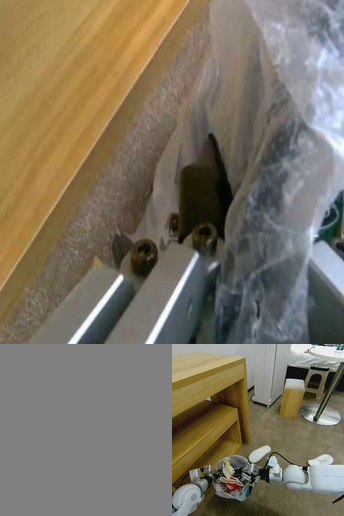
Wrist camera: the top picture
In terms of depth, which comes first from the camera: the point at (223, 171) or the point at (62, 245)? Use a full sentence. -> In the depth comparison of the point at (223, 171) and the point at (62, 245), the closer one is the point at (223, 171).
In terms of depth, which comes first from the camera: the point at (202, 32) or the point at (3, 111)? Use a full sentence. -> In the depth comparison of the point at (202, 32) and the point at (3, 111), the closer one is the point at (3, 111).
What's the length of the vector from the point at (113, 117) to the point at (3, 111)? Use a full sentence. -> Measured point to point, the point at (113, 117) and the point at (3, 111) are 85 mm apart.
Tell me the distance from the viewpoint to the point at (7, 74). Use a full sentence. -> The distance from the camera to the point at (7, 74) is 253 mm.
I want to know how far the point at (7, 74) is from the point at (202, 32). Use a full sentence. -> Between the point at (7, 74) and the point at (202, 32), the distance is 254 mm.
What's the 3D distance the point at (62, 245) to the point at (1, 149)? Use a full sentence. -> Between the point at (62, 245) and the point at (1, 149), the distance is 111 mm.
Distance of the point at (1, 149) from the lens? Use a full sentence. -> The point at (1, 149) is at a depth of 240 mm.
